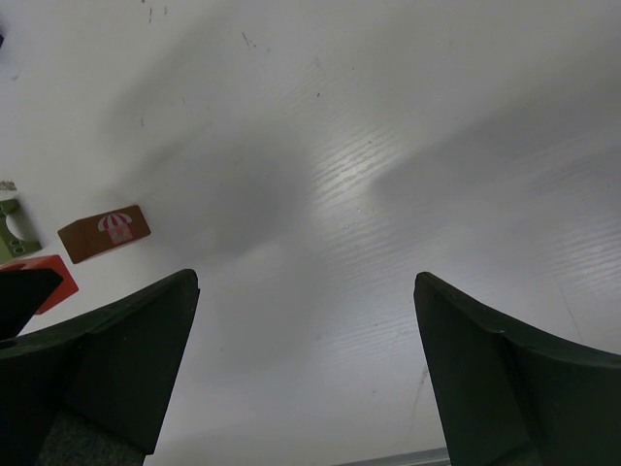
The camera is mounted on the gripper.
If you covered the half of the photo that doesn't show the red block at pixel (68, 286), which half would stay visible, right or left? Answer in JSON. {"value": "left"}
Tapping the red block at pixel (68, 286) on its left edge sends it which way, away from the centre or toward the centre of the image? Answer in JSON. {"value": "toward the centre"}
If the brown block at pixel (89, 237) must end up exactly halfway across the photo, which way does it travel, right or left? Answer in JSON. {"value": "right"}
